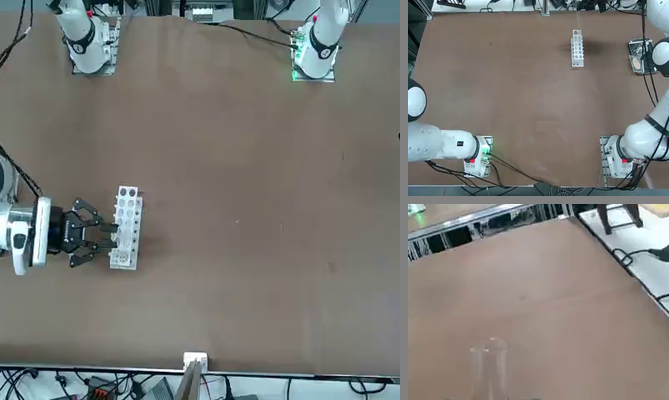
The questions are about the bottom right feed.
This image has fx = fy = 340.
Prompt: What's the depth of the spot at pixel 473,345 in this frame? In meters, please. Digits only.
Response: 0.809

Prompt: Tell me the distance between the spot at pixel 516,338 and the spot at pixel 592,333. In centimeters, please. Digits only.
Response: 17.3

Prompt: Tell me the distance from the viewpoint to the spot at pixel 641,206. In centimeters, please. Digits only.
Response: 144.8

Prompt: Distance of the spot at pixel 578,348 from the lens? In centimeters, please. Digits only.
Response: 71.0

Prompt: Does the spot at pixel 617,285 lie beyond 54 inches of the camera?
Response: No.

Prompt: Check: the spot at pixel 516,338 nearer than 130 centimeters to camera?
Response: Yes.

